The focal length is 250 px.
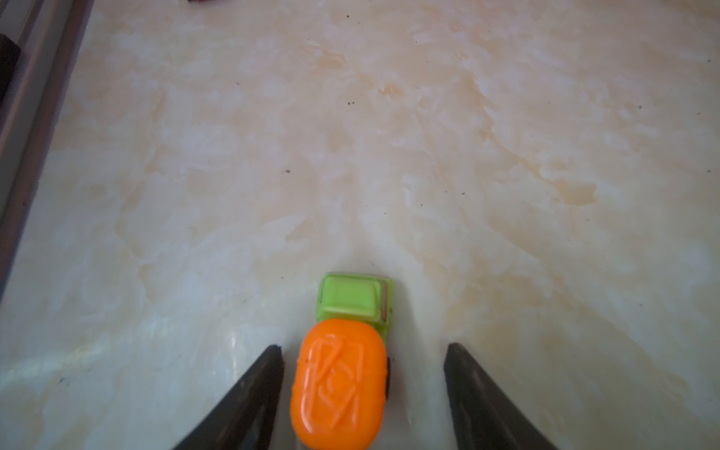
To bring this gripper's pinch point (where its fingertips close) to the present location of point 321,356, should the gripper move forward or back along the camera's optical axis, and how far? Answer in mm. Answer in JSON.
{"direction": "back", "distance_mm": 20}

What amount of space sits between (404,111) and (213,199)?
11.6 centimetres

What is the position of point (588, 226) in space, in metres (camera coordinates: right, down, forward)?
(0.108, 0.006, 0.121)

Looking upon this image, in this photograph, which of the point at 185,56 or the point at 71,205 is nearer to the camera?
the point at 71,205

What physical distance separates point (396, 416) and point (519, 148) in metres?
0.136

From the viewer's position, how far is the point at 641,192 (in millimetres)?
127

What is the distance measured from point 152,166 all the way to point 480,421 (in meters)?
0.183

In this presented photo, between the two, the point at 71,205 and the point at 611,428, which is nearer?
the point at 611,428

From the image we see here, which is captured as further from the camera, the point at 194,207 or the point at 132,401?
the point at 194,207

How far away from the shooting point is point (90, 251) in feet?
0.392

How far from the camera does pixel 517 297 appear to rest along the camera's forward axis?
10.8 cm

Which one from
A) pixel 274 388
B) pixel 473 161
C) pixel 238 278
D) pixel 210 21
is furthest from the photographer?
pixel 210 21

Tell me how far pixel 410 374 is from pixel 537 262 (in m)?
0.073

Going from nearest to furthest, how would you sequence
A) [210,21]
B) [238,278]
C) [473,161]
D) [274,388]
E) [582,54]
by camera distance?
[274,388], [238,278], [473,161], [582,54], [210,21]

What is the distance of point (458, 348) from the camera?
8.9 cm

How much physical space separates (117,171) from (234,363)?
12.0cm

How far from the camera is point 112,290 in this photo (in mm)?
112

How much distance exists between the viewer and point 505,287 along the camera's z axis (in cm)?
11.0

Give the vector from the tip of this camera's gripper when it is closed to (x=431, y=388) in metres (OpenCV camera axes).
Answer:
(0.027, 0.011, 0.001)

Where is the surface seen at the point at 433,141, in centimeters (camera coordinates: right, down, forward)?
(3.9, -3.8, 14.2)

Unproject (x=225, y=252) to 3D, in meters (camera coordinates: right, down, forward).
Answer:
(-0.065, 0.017, 0.118)

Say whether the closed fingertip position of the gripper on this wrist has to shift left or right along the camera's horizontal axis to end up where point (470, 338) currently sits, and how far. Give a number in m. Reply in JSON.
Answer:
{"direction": "right", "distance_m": 0.044}

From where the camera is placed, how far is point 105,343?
103 mm

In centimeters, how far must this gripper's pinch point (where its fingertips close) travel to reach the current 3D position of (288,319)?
3.4

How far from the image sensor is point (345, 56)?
0.173 m

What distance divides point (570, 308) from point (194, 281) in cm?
16.4

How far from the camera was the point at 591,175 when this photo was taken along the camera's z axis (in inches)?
5.19
